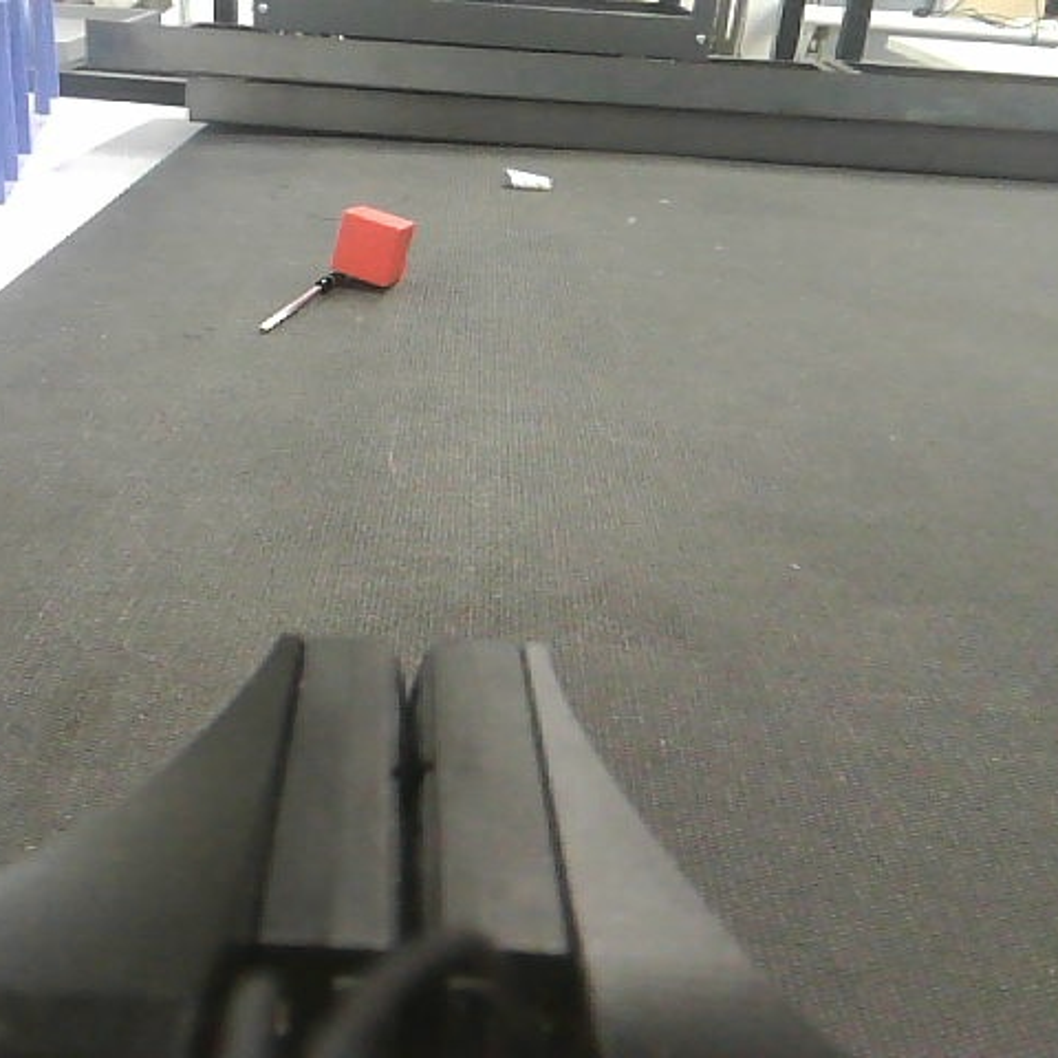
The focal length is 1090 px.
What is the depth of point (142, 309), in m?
0.593
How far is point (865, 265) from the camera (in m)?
0.728
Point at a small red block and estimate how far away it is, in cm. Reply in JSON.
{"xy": [371, 252], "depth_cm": 63.2}
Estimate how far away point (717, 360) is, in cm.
55.7
